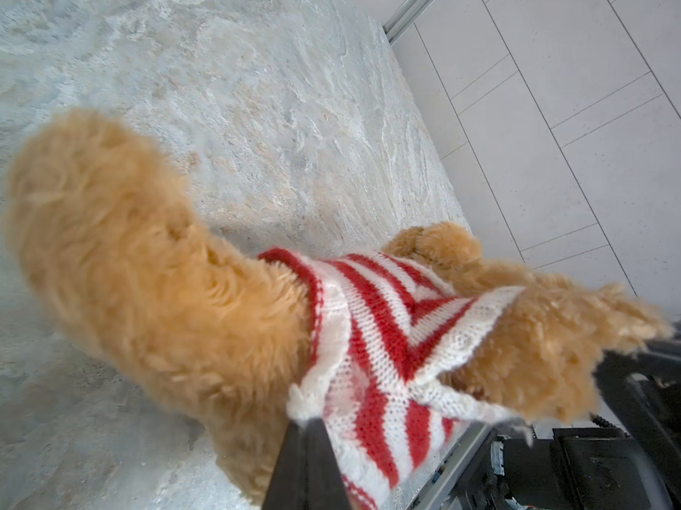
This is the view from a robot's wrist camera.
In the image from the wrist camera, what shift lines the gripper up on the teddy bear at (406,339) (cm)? right by 3.8 cm, up by 1.1 cm
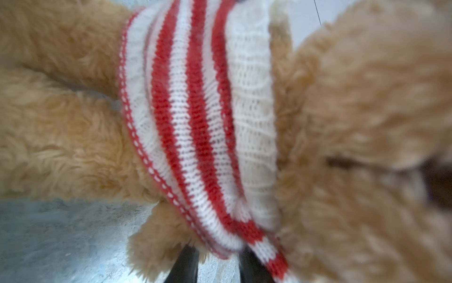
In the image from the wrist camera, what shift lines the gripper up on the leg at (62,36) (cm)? left by 8.3 cm, up by 10.1 cm
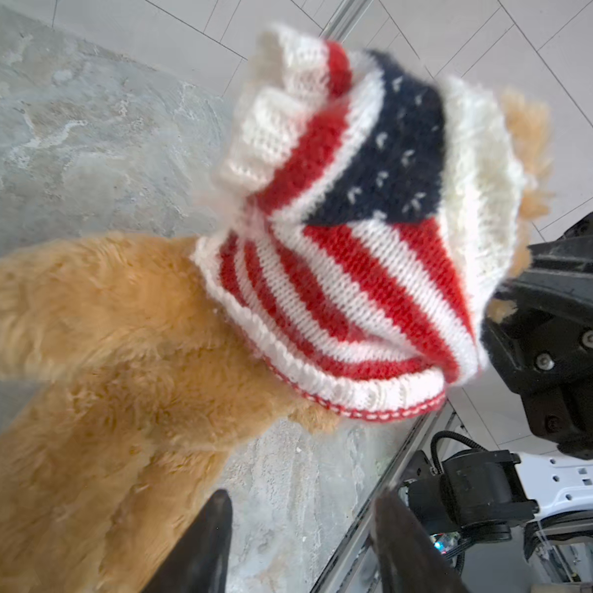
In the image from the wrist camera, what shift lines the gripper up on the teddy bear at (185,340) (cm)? left by 3.7 cm, up by 3.2 cm
